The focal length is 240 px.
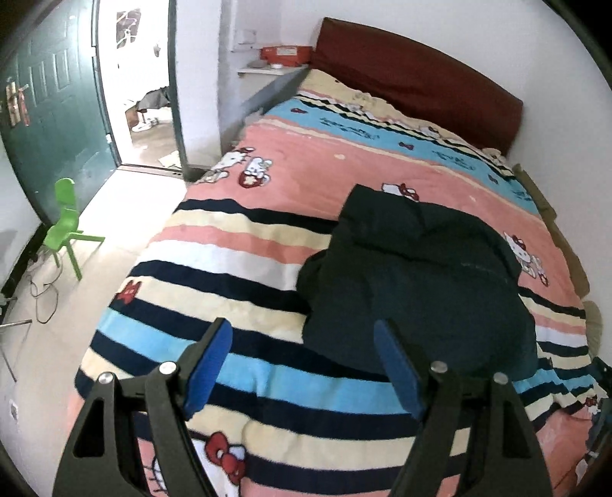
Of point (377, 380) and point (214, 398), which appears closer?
point (214, 398)

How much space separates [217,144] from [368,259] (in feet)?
3.714

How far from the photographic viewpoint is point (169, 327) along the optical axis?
0.312m

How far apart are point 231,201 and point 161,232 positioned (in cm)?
17.1

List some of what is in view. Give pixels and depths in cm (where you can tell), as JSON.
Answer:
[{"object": "floor", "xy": [114, 214], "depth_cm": 108.1}, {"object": "doorway", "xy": [133, 83]}]

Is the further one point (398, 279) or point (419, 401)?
point (398, 279)

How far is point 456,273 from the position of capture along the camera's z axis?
25.1cm

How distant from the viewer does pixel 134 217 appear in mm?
1094

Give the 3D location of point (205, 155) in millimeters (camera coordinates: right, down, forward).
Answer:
(-546, -575, 1151)

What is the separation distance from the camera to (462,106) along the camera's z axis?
100.1 centimetres

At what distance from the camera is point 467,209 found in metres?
0.661

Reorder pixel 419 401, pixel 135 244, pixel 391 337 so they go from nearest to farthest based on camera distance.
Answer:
pixel 419 401 < pixel 391 337 < pixel 135 244

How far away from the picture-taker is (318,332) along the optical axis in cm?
25.5

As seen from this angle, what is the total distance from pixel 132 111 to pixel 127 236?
1.745 metres

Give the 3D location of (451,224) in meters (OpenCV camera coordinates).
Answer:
(0.246, -0.055, 0.332)

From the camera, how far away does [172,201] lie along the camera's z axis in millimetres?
1197

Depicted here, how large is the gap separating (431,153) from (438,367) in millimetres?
1109

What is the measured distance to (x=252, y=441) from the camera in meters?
0.224
